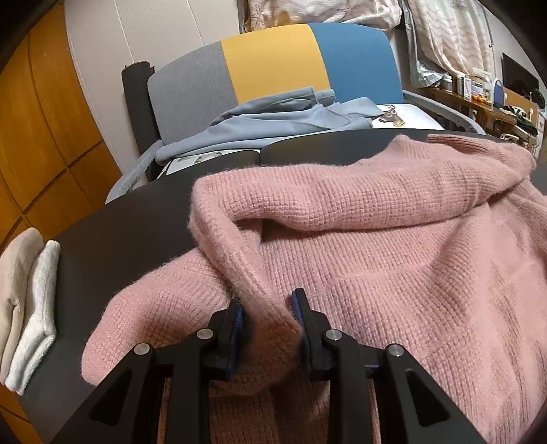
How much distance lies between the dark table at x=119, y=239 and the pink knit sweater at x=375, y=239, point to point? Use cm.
33.8 centimetres.

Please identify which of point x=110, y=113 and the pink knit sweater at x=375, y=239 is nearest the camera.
The pink knit sweater at x=375, y=239.

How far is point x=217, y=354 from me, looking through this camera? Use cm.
6.9 centimetres.

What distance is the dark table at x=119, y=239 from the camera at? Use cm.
26.9 centimetres.

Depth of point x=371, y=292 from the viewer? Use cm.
11.0 centimetres.

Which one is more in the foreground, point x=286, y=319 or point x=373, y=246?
Point x=286, y=319.

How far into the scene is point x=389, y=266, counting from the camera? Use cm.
12.4 centimetres.

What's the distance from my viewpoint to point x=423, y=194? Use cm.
12.9 centimetres.

